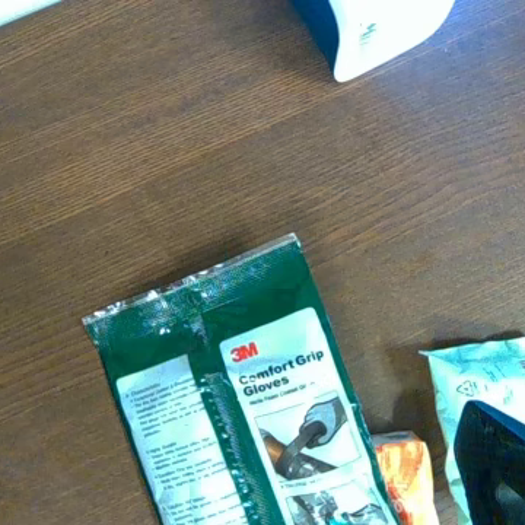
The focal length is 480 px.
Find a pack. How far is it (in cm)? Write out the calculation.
Location: (239, 407)
Edges: (138, 457), (348, 376)
Apparent size = sqrt((348 - 138)^2 + (457 - 376)^2) = 225 px
Real size: about 13.2 cm
Distance from the camera = focal length * real size / apparent size = 480 * 13.2 / 225 = 28.2 cm
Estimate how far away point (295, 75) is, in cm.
32.8
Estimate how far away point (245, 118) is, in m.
0.32
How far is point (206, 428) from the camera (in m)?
0.27
